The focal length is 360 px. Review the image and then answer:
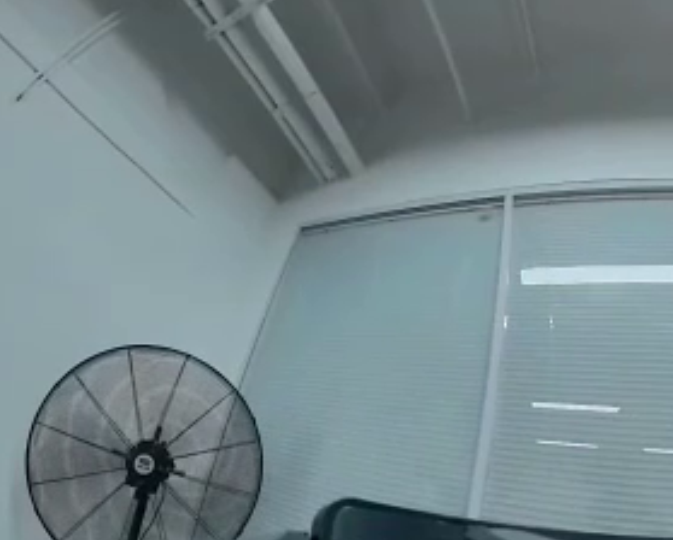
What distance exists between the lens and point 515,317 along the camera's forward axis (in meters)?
1.011

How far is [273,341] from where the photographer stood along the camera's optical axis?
1.436 m

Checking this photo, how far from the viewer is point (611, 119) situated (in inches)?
50.59

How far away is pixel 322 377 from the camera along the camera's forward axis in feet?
4.006

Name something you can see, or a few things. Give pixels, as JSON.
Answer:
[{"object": "round standing fan", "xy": [143, 461]}]

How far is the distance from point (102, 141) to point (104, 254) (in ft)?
1.237

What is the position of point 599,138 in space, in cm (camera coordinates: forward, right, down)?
(125.0, 101.4, -58.1)

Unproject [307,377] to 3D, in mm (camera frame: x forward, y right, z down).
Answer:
(1252, -108, 376)

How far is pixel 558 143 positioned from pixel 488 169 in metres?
0.311

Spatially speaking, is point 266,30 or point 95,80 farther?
point 266,30

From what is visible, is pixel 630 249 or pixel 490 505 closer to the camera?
pixel 490 505

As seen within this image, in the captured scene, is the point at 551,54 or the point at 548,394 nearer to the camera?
the point at 548,394

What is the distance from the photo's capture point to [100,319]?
3.620ft

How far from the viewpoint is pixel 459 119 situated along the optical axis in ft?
5.581

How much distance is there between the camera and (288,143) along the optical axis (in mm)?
1879

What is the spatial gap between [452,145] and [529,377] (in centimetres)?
112.1

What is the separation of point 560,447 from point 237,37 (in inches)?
75.03

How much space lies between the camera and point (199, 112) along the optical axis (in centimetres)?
145.7
